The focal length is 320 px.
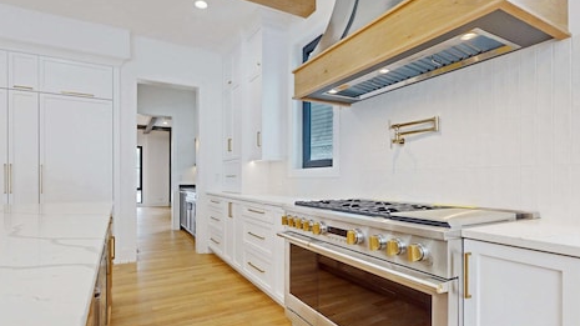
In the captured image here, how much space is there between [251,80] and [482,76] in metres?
2.34

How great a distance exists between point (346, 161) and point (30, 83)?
3.33m

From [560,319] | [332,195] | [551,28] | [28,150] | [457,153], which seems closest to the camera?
[560,319]

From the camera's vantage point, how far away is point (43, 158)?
331cm

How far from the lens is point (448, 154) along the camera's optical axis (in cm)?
186

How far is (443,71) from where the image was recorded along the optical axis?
1807 millimetres

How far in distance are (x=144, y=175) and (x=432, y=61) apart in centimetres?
1072

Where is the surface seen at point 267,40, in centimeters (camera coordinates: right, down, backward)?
(-24, -122, -333)

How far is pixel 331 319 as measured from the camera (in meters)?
1.74

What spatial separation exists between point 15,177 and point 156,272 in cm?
173

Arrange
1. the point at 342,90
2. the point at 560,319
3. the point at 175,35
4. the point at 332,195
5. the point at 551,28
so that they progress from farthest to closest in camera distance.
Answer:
the point at 175,35 → the point at 332,195 → the point at 342,90 → the point at 551,28 → the point at 560,319

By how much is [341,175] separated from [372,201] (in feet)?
1.66

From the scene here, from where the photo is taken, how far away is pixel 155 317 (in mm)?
2245

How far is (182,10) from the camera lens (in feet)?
10.9

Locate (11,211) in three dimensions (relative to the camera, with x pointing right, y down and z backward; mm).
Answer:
(-1427, 250, -1573)

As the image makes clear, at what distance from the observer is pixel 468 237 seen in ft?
3.87

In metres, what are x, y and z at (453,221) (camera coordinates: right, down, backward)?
(0.60, 0.22, -1.22)

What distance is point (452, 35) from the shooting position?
1.36 meters

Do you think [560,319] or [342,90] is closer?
[560,319]

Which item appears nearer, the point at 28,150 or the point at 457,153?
the point at 457,153

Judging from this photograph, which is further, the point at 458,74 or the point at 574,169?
the point at 458,74

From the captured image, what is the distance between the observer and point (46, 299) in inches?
19.0

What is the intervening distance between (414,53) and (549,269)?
3.28 feet
